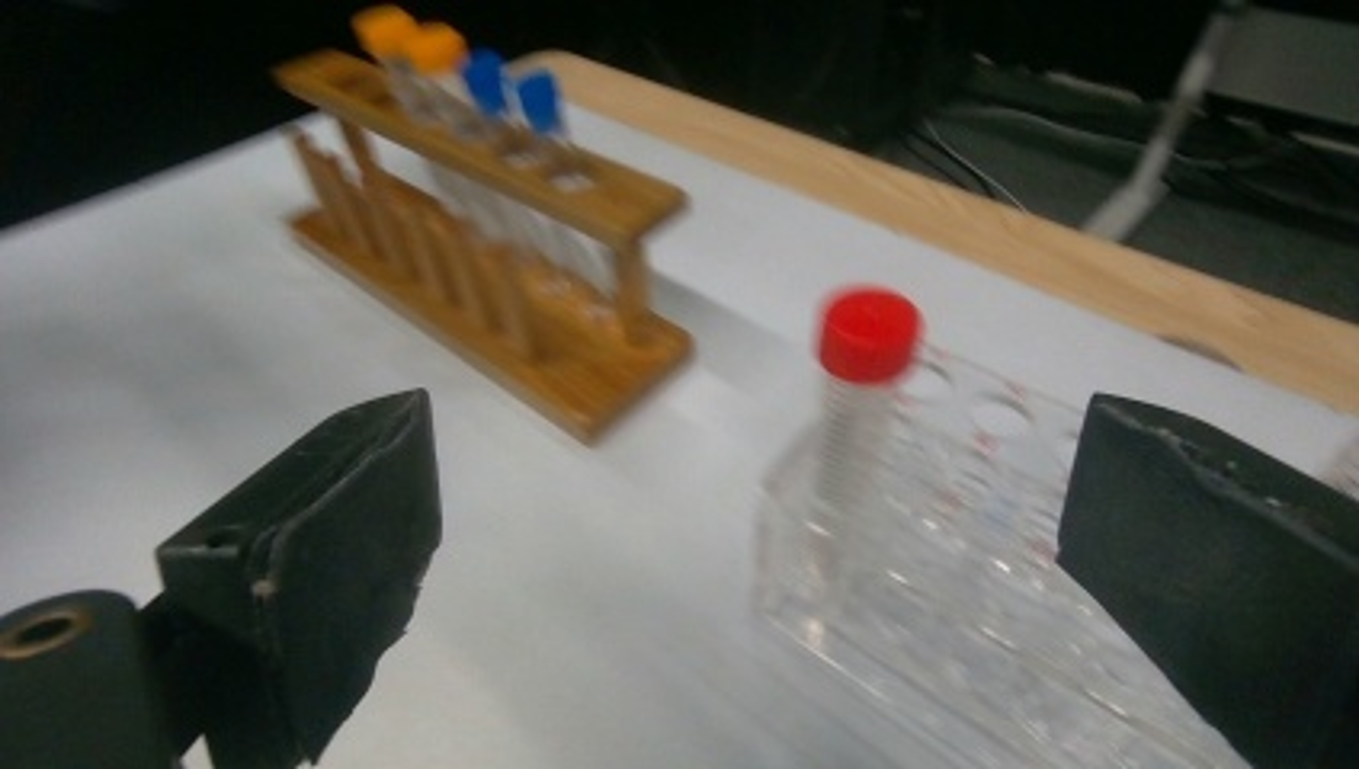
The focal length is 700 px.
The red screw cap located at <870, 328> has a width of 2 centimetres.
